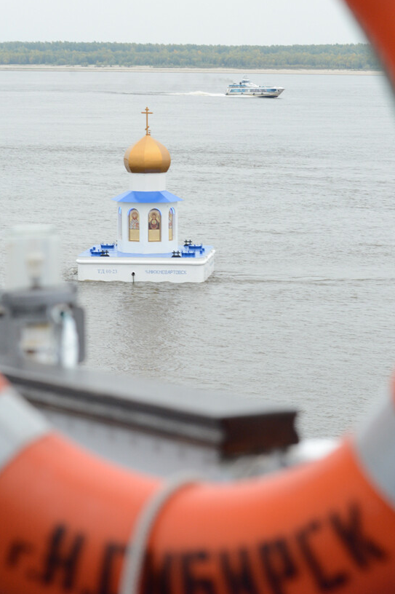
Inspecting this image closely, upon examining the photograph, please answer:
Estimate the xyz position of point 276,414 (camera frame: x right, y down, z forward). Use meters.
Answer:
(0.19, 0.28, 2.95)

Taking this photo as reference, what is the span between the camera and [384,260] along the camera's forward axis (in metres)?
42.3

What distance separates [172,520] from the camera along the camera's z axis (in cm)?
241

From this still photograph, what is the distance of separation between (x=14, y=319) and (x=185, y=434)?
0.94m

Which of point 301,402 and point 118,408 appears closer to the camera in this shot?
point 118,408

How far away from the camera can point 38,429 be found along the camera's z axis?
2606mm

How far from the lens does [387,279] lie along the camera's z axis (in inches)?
1505

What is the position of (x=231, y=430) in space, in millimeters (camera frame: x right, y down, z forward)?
(79, 309, 2876)

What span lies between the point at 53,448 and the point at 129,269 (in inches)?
1241

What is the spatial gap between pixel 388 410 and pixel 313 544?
0.28 meters

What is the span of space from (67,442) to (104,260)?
105ft

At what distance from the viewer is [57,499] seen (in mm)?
2479

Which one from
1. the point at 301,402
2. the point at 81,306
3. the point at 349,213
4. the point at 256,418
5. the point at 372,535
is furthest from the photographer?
the point at 349,213

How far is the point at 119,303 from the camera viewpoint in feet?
110

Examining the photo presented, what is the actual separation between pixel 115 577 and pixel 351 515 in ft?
1.59

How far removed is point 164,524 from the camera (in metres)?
2.40

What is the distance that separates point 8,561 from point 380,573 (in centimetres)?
76

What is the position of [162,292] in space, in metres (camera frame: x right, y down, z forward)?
(-0.97, -0.11, 34.07)

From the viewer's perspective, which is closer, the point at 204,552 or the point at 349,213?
the point at 204,552

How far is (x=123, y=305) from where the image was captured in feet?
110

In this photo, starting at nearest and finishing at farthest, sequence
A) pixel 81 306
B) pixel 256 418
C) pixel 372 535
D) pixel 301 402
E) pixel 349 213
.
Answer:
pixel 372 535 → pixel 256 418 → pixel 81 306 → pixel 301 402 → pixel 349 213

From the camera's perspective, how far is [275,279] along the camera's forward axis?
38173 millimetres

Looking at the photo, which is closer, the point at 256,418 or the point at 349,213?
the point at 256,418
